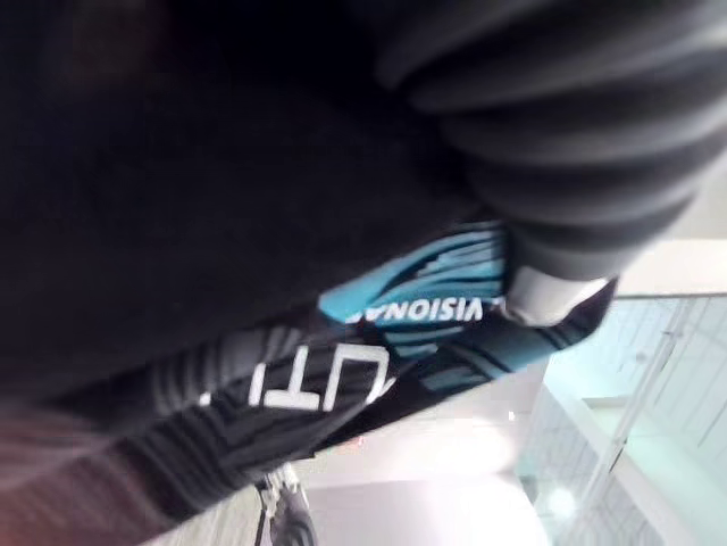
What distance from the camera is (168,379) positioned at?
70 mm

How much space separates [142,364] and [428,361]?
0.064 m

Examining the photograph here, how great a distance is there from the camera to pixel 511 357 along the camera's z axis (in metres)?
0.090

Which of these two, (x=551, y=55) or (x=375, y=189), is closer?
(x=551, y=55)

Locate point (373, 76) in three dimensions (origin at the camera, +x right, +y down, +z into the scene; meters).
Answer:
(0.000, -0.034, 0.057)

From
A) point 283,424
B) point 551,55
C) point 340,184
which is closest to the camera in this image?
point 551,55

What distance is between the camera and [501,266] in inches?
3.07

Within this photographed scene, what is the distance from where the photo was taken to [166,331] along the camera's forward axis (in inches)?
2.53

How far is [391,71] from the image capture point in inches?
2.12

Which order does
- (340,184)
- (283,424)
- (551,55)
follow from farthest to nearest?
(283,424)
(340,184)
(551,55)

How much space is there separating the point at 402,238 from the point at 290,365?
0.040 meters

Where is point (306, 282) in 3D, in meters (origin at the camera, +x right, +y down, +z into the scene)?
(-0.013, 0.000, 0.068)

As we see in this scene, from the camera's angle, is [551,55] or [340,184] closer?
[551,55]

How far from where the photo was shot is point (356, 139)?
0.061 meters

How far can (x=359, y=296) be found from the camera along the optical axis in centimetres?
7.7

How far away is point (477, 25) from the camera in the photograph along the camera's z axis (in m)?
0.044

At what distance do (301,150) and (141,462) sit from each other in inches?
3.08

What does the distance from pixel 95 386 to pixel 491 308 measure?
8.7 centimetres

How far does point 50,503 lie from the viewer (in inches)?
3.03

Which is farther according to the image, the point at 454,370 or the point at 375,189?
the point at 454,370

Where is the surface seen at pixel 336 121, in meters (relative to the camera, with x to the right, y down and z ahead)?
(-0.007, -0.029, 0.060)

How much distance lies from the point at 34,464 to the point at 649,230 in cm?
12.7

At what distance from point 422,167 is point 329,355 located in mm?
47
